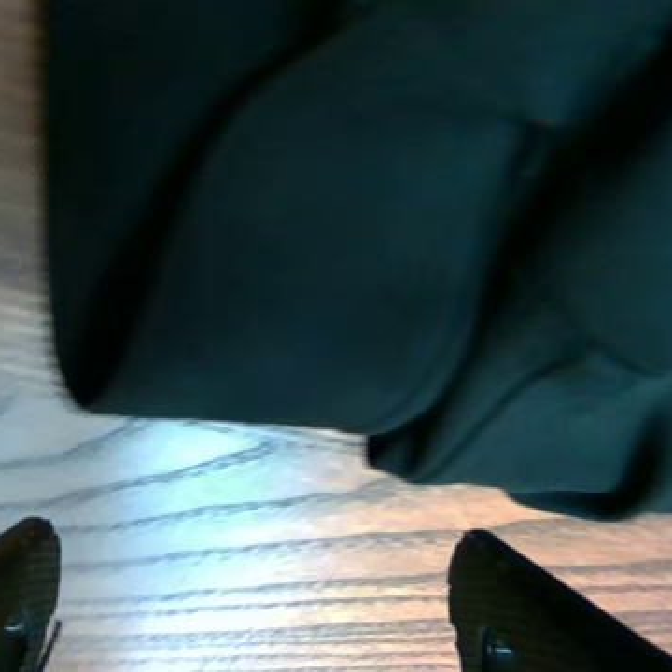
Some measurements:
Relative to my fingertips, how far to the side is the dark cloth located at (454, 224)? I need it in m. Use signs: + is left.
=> -0.037
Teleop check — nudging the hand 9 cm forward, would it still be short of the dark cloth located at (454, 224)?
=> No
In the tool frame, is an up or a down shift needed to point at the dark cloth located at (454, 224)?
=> up
